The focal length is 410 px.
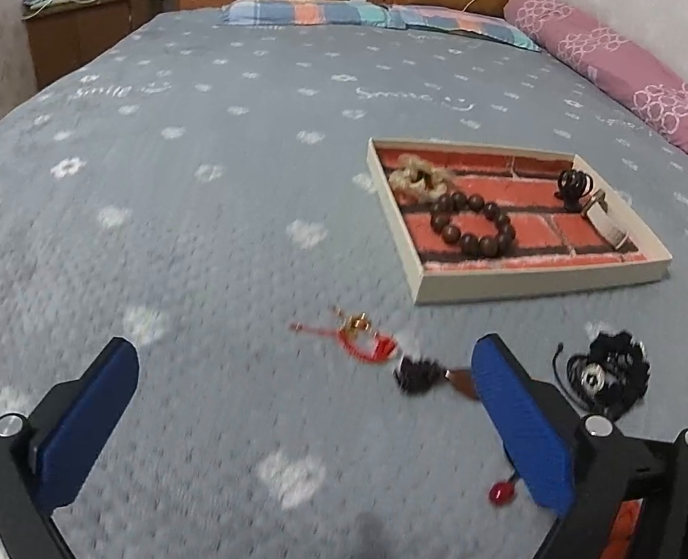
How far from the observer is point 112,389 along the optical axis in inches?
3.59

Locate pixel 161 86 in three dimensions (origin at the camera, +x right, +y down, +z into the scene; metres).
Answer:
(-0.358, -0.378, 0.681)

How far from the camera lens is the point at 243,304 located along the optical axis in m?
0.32

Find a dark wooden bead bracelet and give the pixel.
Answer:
(472,227)

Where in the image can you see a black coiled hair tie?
(573, 186)

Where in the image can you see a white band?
(609, 221)

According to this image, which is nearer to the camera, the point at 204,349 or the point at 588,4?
the point at 204,349

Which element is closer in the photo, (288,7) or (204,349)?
(204,349)

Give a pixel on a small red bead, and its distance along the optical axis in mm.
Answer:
(502, 493), 212 mm

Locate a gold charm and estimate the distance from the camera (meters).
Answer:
(356, 334), 0.308 meters

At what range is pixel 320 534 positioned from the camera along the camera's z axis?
0.20 meters

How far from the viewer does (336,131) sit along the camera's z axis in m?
0.56

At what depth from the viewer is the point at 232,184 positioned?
1.436ft

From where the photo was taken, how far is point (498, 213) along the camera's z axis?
0.42 m

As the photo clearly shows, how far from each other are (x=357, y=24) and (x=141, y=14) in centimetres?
98.3

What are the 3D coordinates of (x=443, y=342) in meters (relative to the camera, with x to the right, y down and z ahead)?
(0.078, 0.050, 0.309)

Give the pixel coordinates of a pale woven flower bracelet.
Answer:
(418, 180)

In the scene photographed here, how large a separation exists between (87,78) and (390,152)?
0.75 meters

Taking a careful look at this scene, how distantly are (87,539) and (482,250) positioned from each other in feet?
1.27

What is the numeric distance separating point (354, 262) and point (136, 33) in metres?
1.32

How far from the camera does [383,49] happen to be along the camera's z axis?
1.03 meters

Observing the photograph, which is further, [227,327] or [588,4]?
[588,4]

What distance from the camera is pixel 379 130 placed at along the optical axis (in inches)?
22.95
